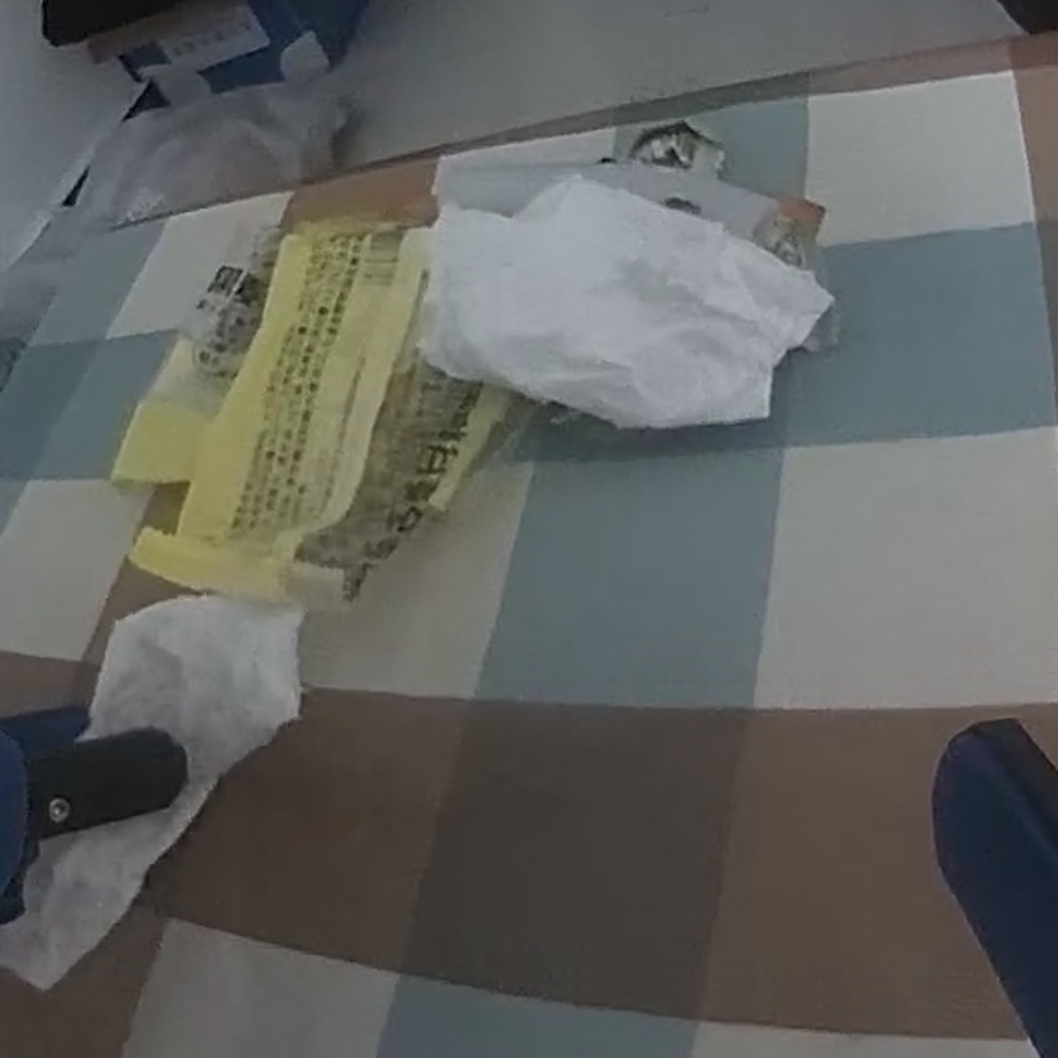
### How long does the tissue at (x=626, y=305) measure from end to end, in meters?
~0.088 m

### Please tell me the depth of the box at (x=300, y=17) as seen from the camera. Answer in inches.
~56.3 in

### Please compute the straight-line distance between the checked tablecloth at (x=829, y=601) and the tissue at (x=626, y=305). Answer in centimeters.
~8.0 cm

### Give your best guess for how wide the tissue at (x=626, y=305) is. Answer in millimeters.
~53 mm

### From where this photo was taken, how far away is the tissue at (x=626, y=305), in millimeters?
~257 mm

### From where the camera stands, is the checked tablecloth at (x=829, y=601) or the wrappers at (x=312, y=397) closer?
the checked tablecloth

